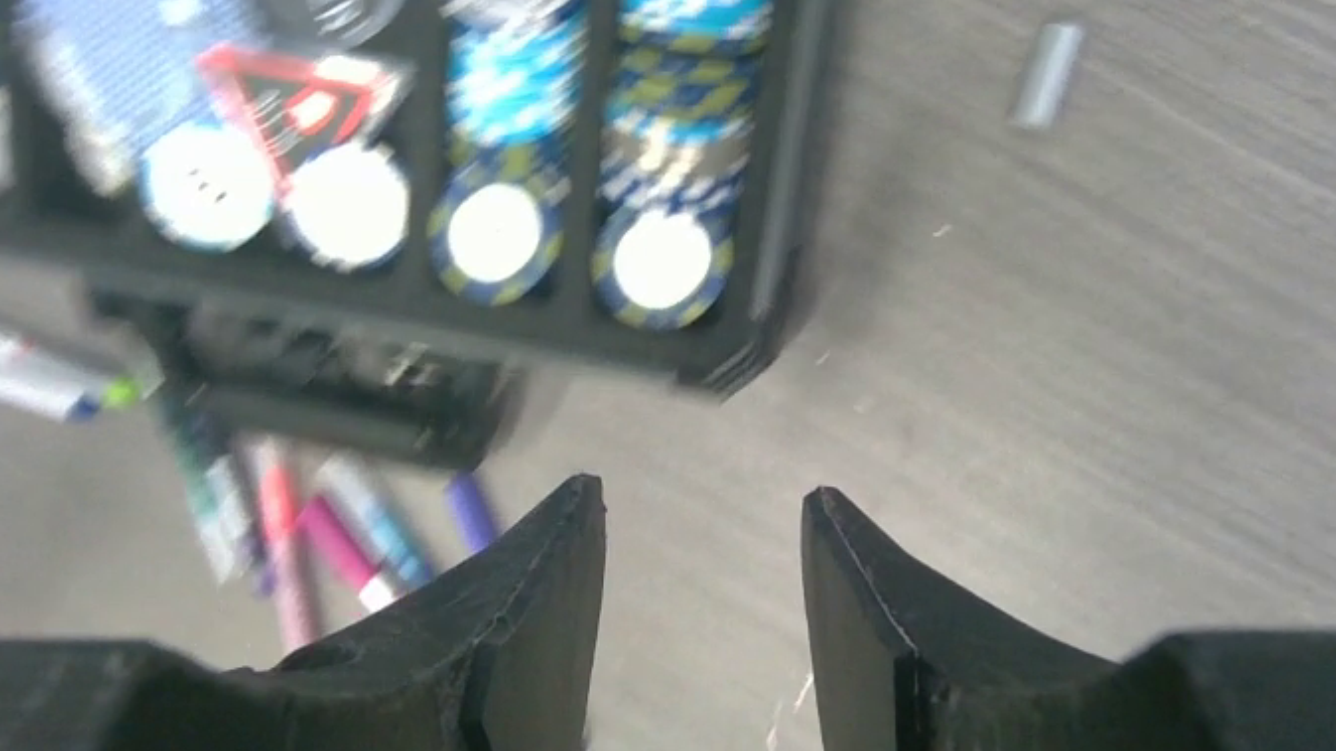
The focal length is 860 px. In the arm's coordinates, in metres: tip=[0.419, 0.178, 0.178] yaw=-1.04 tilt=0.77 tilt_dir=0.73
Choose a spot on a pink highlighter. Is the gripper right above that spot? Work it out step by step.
Pink highlighter: at (332, 539)
Where the gripper would land: (793, 397)
Gap right in the image ~ -0.184 m
Gap up in the image ~ -0.060 m
Image right, in the arm's axes = (cos(yaw), sin(yaw)) = (cos(-1.04), sin(-1.04)) = (0.506, -0.862)
Image up, in the arm's axes = (-sin(yaw), cos(yaw)) = (0.862, 0.506)
Move = gap right * image right + gap up * image up = -0.184 * (0.506, -0.862) + (-0.060) * (0.862, 0.506) = (-0.145, 0.128) m
Target = tip + move = (0.419, 0.178) + (-0.145, 0.128) = (0.274, 0.306) m
Distance to move = sqrt((-0.145)**2 + 0.128**2) = 0.193 m
Lined up (within 0.02 m)? 0.193 >= 0.02, so no
